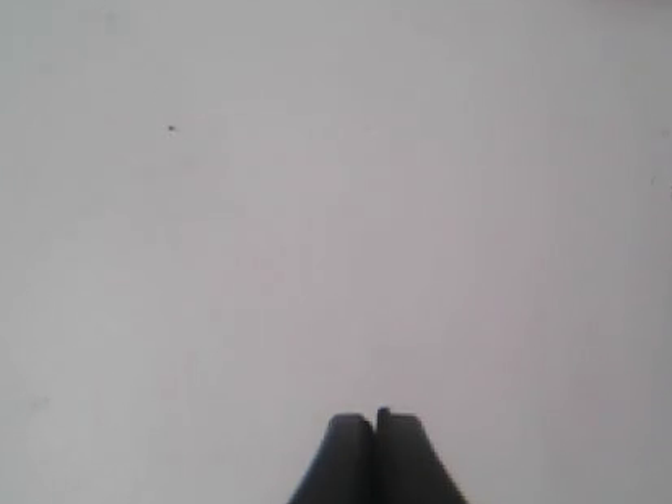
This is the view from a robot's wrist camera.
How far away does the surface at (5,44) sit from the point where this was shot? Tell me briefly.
The camera sees the surface at (5,44) at a depth of 31.6 centimetres.
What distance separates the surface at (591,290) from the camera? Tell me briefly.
The distance from the camera to the surface at (591,290) is 29.3 centimetres.
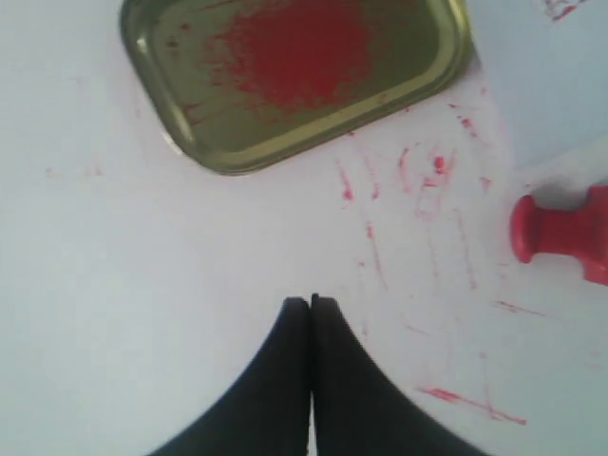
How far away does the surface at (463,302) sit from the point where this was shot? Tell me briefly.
The camera sees the surface at (463,302) at a depth of 20.3 centimetres.
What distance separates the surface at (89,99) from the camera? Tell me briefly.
The distance from the camera to the surface at (89,99) is 18.6 centimetres.
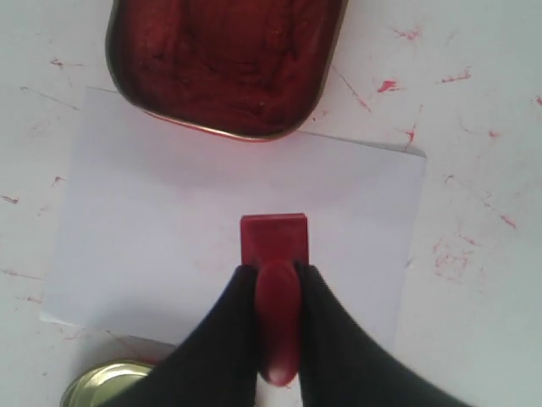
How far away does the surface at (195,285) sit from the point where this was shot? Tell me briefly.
The camera sees the surface at (195,285) at a depth of 18.2 centimetres.
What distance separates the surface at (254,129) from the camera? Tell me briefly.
The distance from the camera to the surface at (254,129) is 16.4 centimetres.
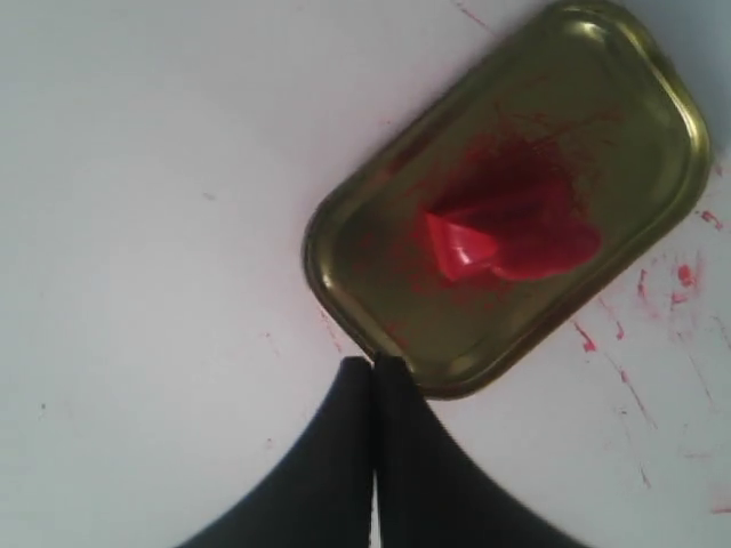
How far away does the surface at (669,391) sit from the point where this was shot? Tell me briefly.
The camera sees the surface at (669,391) at a depth of 21.1 centimetres.
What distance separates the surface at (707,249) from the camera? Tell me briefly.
The distance from the camera to the surface at (707,249) is 20.4 centimetres.
